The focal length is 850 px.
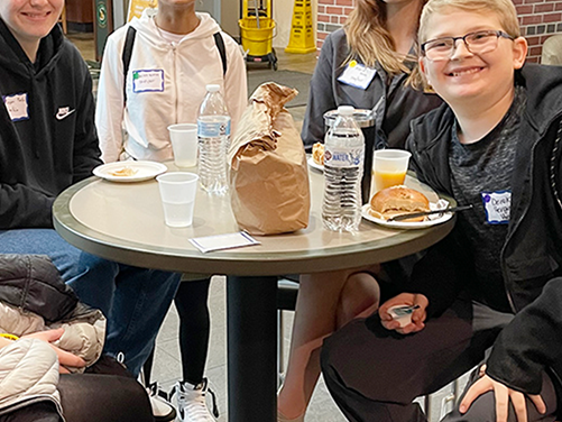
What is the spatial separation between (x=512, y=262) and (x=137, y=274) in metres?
1.06

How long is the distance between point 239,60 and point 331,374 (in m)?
1.35

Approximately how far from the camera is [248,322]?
1.80 metres

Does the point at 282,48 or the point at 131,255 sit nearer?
the point at 131,255

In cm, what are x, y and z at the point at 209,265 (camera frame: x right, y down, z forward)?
(-13, 9, 147)

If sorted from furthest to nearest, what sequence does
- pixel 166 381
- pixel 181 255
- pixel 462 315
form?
pixel 166 381
pixel 462 315
pixel 181 255

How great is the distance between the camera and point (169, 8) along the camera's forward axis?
2714mm

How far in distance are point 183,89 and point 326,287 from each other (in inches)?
39.0

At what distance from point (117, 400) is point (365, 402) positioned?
0.57m

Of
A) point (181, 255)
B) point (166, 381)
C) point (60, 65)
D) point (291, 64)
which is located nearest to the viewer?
point (181, 255)

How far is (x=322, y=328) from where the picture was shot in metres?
2.09

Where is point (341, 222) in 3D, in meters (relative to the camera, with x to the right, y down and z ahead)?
(0.12, 0.02, 1.66)

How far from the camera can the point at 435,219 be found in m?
1.71

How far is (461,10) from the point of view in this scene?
1804 mm

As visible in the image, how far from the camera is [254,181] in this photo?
1.58m

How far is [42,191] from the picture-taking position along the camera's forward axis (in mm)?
2286

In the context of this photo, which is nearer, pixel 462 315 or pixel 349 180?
pixel 349 180

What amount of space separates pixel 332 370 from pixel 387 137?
0.87 metres

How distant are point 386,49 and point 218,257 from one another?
127cm

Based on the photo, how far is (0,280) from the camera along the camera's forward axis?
1635mm

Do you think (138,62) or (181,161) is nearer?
(181,161)

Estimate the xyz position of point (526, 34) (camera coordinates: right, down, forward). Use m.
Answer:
(1.67, -1.21, 5.95)

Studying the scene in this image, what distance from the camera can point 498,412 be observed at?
159cm
